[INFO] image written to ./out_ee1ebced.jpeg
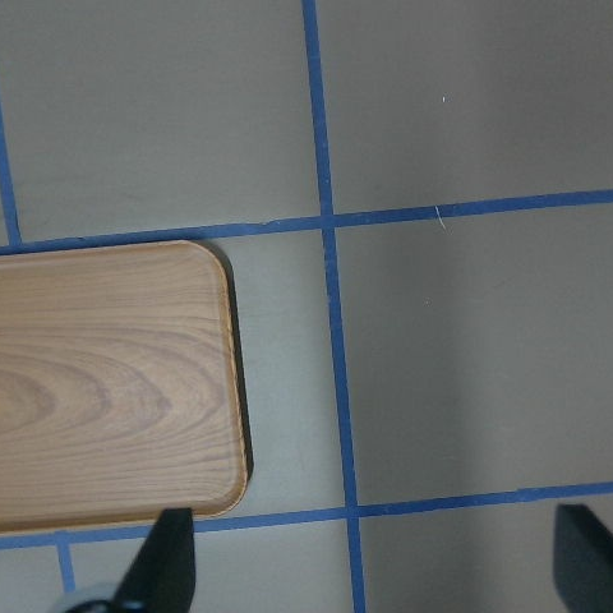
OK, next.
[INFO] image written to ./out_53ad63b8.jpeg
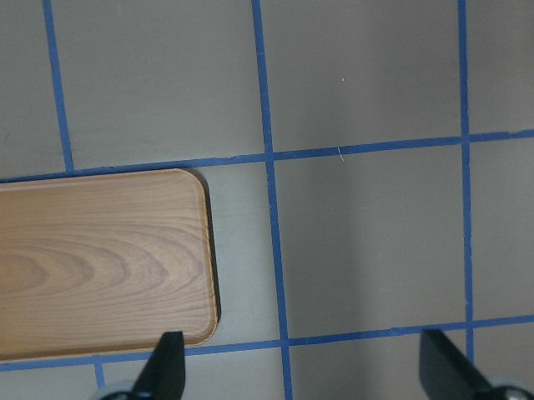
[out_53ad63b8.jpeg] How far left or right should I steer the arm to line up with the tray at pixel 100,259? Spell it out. Twenty-two centimetres left
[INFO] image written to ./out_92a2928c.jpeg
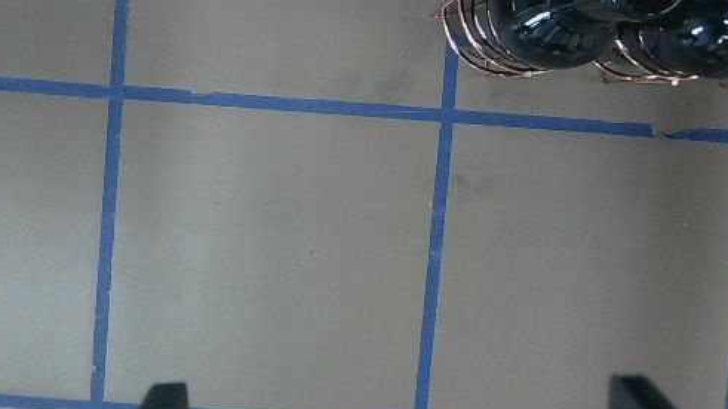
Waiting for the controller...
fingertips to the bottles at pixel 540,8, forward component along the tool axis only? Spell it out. Eighteen centimetres
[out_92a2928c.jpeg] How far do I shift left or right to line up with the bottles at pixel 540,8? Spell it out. Eight centimetres right
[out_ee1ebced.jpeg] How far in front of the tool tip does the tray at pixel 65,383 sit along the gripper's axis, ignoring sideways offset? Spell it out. Thirty-one centimetres
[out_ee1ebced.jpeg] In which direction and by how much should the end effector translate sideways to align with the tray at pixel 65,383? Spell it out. Twenty-two centimetres left
